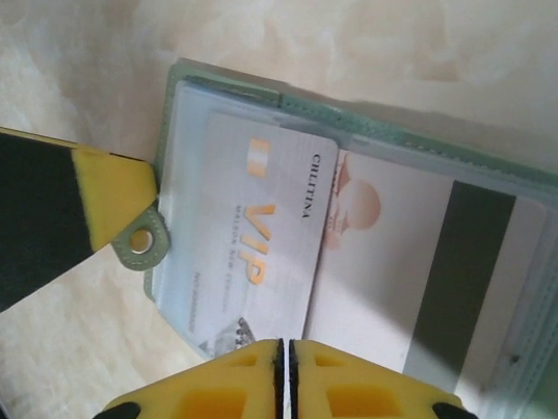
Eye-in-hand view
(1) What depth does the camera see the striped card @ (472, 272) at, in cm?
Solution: 10 cm
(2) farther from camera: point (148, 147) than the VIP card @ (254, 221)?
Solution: yes
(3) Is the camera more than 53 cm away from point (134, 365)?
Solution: no
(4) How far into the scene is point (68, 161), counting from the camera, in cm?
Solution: 13 cm
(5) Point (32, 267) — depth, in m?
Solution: 0.13 m
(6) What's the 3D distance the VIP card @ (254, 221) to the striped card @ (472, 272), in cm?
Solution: 7 cm
